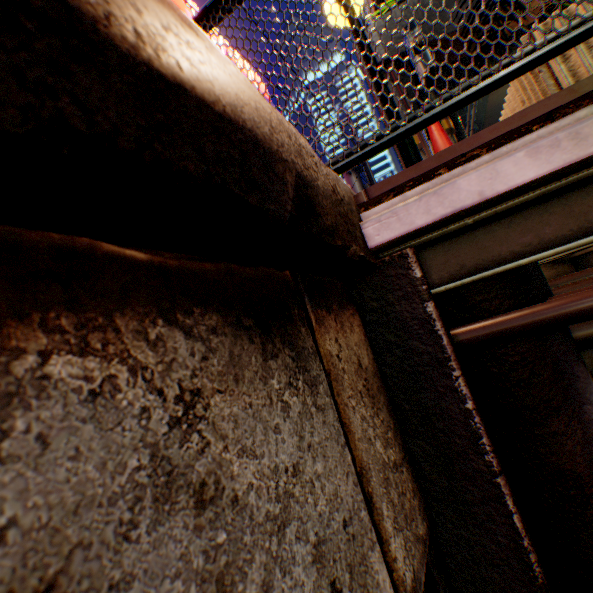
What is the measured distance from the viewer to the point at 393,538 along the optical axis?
0.95 meters

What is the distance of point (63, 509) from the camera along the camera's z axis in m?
0.31

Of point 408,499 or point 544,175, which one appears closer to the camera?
point 544,175

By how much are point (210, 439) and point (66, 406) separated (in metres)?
0.21

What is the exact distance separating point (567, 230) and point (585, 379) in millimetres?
750

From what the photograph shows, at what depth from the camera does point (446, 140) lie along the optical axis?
2.36 m

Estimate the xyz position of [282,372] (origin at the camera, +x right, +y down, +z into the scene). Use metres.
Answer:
(-0.03, 0.17, 0.73)

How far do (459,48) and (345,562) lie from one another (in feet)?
46.1

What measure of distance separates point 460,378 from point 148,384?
1.22m

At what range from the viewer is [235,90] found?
2.04 ft

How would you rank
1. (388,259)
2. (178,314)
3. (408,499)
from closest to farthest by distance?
(178,314)
(408,499)
(388,259)

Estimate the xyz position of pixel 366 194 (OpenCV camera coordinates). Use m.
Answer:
(0.30, -0.45, 1.40)

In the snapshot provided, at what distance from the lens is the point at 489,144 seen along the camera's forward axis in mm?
1227

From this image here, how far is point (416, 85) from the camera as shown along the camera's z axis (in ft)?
18.4

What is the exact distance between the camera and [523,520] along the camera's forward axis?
4.35 ft

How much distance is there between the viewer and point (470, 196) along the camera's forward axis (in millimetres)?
1150

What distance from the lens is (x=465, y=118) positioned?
63.0 ft

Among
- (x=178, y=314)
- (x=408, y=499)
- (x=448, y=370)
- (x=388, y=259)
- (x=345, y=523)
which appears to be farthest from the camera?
(x=388, y=259)

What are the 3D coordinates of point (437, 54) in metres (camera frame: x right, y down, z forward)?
(4.70, -8.11, 10.57)

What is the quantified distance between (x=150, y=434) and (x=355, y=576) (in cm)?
61

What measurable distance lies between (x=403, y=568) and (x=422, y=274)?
0.99m

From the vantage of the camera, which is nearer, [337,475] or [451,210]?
[337,475]
